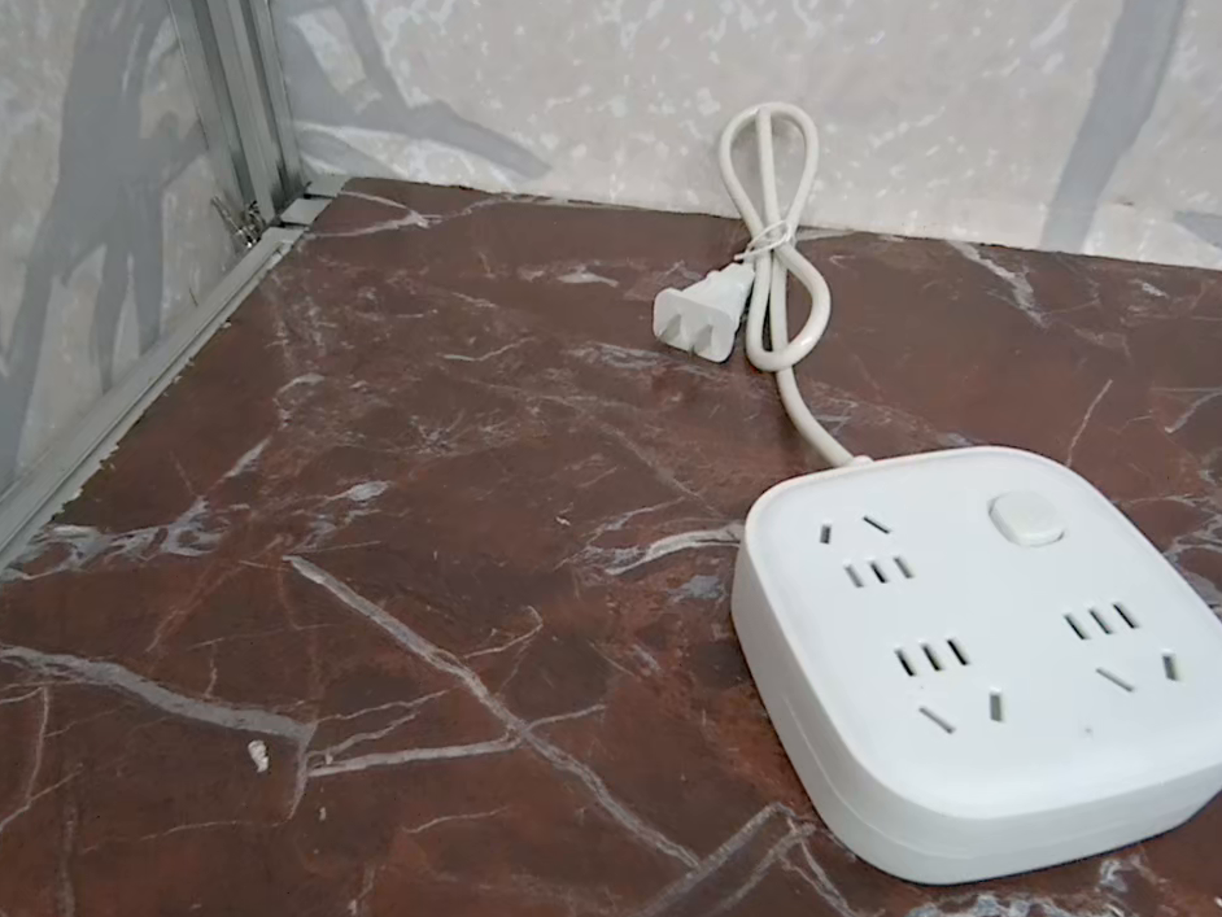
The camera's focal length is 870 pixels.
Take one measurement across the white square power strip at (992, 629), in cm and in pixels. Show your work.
Physical size ≈ 10.1 cm
Edge pixels: (948, 451), (1051, 863)
Size in the image = √((1051 − 948)² + (863 − 451)²) = 425 px
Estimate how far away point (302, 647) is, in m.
0.23
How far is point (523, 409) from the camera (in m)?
0.30
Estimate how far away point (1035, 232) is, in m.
0.40
